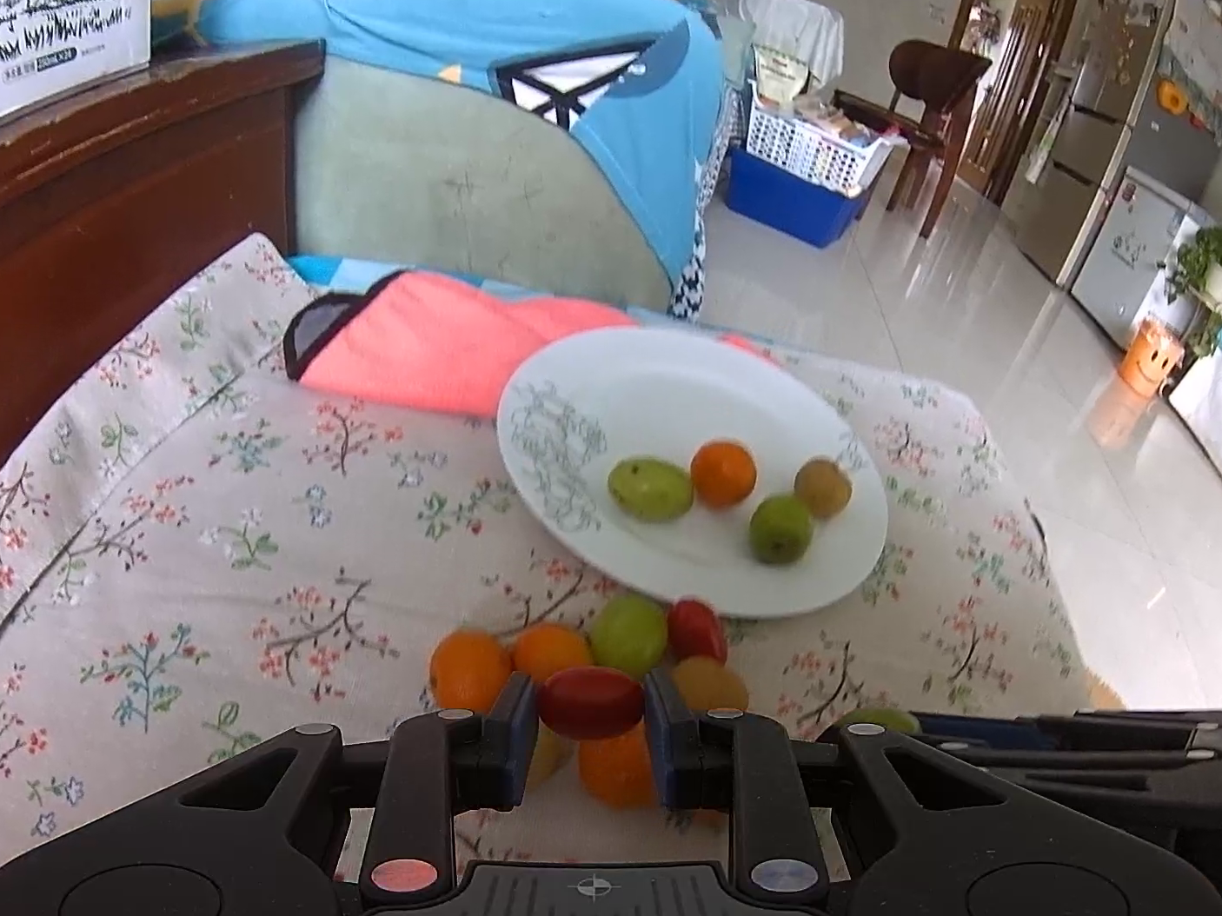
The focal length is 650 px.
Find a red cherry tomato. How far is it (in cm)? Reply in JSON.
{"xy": [592, 701], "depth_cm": 13.8}
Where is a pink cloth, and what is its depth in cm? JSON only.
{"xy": [422, 348], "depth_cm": 32.9}
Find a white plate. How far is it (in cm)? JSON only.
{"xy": [770, 417], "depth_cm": 36.3}
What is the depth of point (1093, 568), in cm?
93.6
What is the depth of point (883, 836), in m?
0.070
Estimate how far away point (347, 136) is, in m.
0.401
